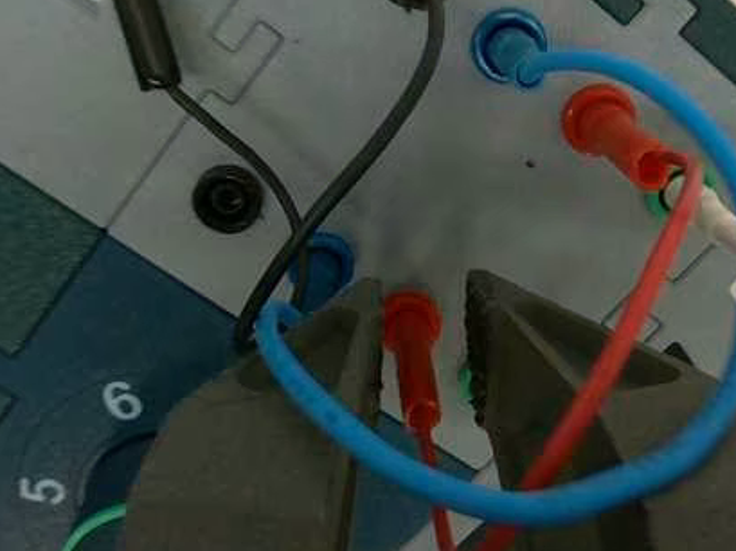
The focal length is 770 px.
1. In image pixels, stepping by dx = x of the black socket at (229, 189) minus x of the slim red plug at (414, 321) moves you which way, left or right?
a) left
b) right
a
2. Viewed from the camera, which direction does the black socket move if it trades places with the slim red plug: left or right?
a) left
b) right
b
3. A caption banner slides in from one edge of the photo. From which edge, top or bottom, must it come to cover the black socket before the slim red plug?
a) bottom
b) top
b
